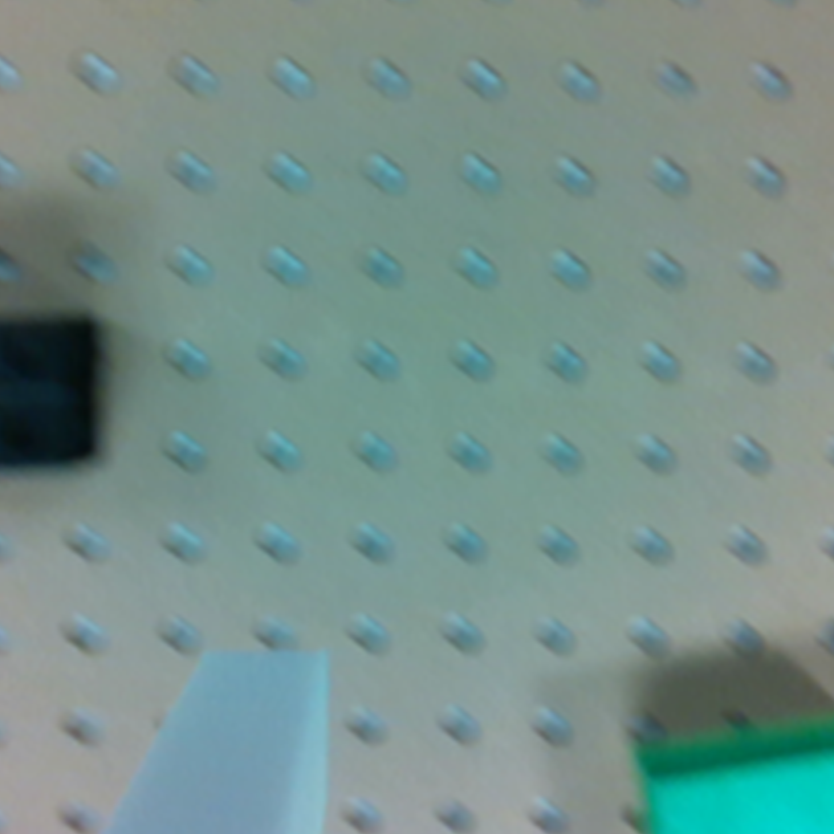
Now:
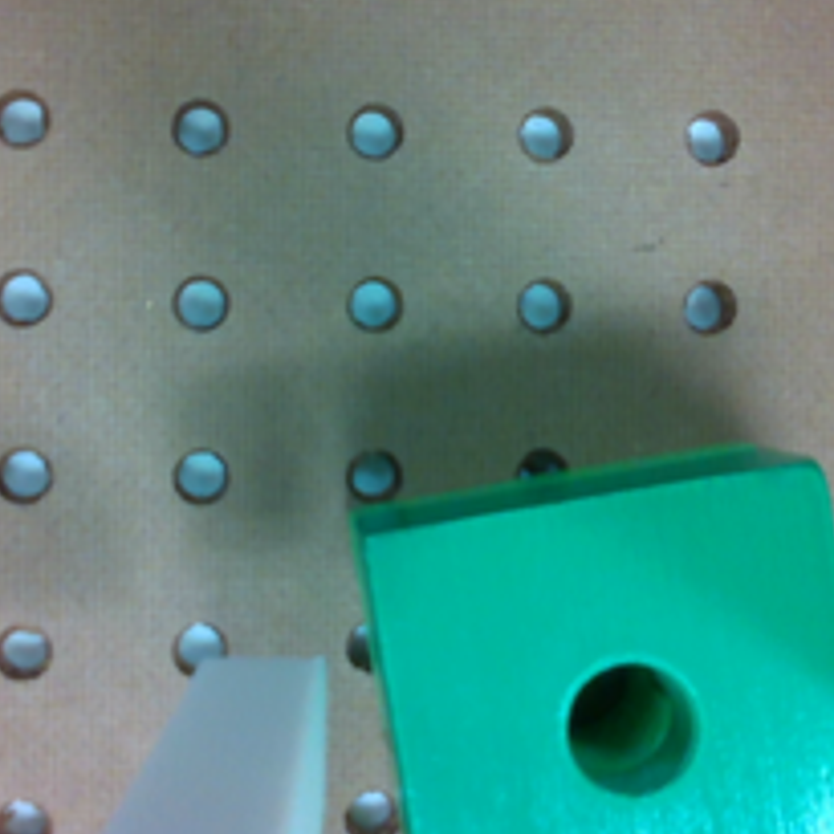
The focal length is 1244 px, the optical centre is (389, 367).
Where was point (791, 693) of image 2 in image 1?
out of view
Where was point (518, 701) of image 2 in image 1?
out of view
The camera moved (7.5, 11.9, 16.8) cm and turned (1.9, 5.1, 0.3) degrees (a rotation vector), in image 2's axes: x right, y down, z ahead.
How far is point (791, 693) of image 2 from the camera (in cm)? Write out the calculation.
Match in image 1: out of view, so can't triangulate
Depth by eye: about 15.4 cm
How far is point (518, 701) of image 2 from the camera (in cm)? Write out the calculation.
Match in image 1: out of view, so can't triangulate
Depth by eye: about 15.1 cm
